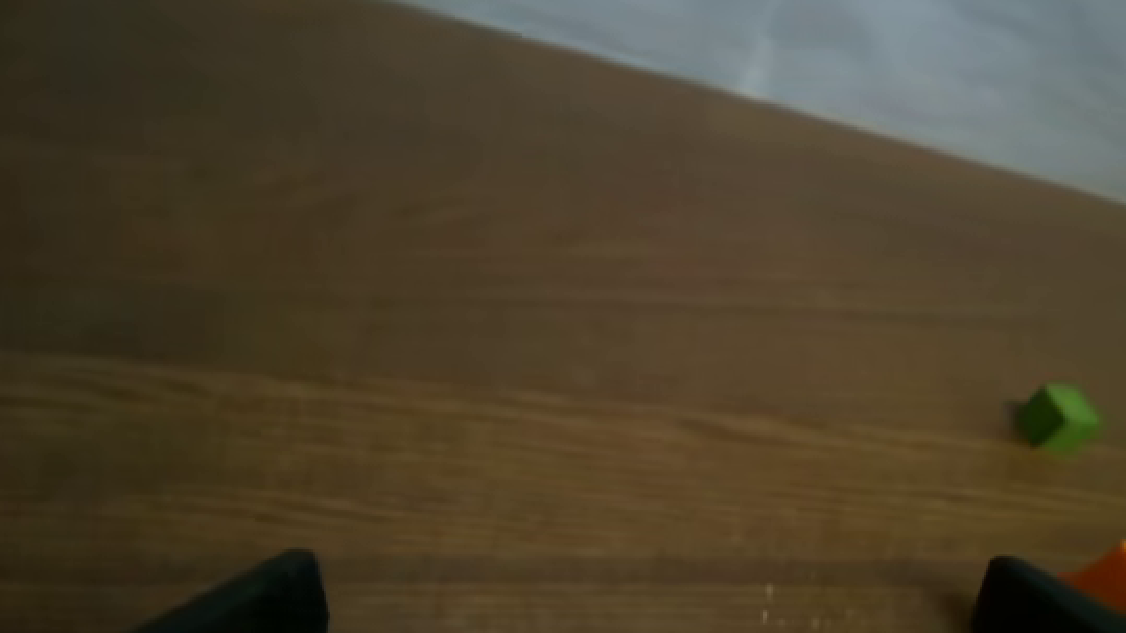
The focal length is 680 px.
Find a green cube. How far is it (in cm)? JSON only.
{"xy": [1058, 416], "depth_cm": 36.7}
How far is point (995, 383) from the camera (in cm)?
40.9
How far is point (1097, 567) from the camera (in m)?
0.23
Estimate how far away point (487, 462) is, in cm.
25.1
